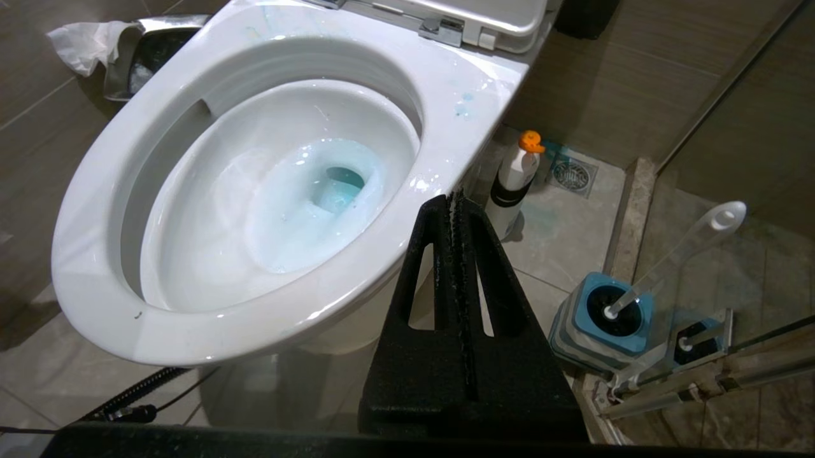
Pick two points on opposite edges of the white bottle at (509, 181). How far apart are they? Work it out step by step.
Actual size ~ 5.9 cm
Edges: (496, 176), (528, 189)
Size in the image = sqrt((528 - 496)**2 + (189 - 176)**2) = 35 px
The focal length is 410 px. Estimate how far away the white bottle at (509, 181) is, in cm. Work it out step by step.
Distance = focal length * actual size / size in the image = 410 * 5.9 / 35 = 69.1 cm
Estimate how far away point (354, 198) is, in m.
0.613
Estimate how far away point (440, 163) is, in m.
0.424
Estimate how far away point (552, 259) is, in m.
0.814
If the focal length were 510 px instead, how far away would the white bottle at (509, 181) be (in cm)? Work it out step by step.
Distance = focal length * actual size / size in the image = 510 * 5.9 / 35 = 86.0 cm
